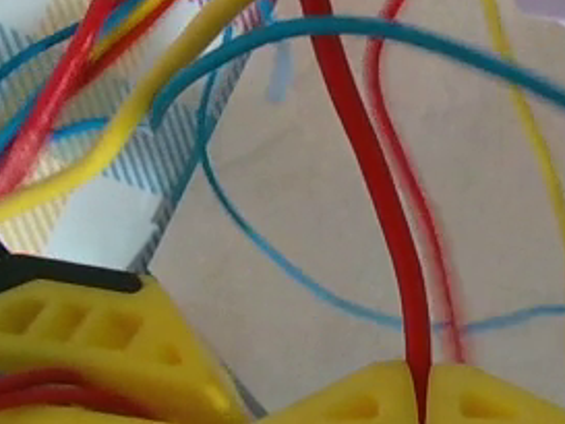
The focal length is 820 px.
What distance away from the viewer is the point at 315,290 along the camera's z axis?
0.55m

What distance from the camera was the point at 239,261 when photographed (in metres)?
0.63

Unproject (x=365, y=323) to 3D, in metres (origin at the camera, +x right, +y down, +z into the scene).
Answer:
(0.050, 0.066, 0.495)

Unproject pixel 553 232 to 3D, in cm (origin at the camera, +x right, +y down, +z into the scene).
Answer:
(13.6, 1.1, 39.8)

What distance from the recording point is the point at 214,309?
64.2cm

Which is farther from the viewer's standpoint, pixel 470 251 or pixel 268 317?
pixel 268 317

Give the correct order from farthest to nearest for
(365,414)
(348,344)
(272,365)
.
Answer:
(272,365) > (348,344) > (365,414)

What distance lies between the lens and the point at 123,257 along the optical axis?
793 millimetres

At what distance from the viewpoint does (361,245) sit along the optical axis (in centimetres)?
52.0

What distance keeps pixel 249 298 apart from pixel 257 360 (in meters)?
0.05

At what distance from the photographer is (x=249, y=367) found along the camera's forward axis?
22.80 inches

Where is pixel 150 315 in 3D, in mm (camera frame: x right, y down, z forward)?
(-27, 21, 178)

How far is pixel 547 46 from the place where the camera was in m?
0.44

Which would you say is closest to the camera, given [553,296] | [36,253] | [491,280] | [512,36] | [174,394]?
[174,394]

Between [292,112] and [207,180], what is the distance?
115 millimetres

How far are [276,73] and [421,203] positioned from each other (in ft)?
0.82

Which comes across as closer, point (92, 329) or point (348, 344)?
point (92, 329)

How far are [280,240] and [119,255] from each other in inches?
9.67

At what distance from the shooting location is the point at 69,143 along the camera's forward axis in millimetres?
733

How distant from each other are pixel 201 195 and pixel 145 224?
99 mm

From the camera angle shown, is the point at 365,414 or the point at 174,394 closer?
the point at 365,414

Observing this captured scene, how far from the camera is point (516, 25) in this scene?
1.519 ft
